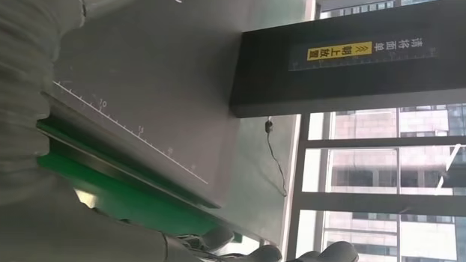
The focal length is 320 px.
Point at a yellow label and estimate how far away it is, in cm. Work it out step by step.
Location: (348, 50)
Endpoints: (306, 55), (372, 47)
Apparent span = √((372 - 306)² + (55 - 47)²) = 66 px
True span ≈ 9.2 cm
Distance from the camera = focal length × true span / apparent span = 320 × 9.2 / 66 = 44.6 cm
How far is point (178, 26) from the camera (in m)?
0.38
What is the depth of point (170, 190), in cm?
40.6
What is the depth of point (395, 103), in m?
0.42
